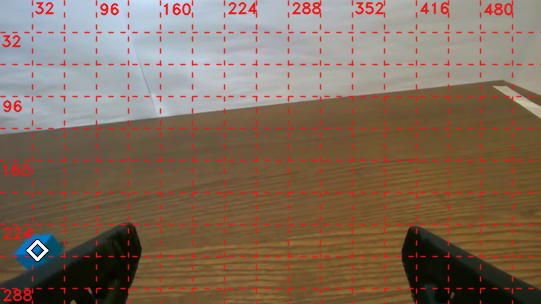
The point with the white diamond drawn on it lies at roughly 298mm from the camera.
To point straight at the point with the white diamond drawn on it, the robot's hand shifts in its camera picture down.
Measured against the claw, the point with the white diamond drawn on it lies left.
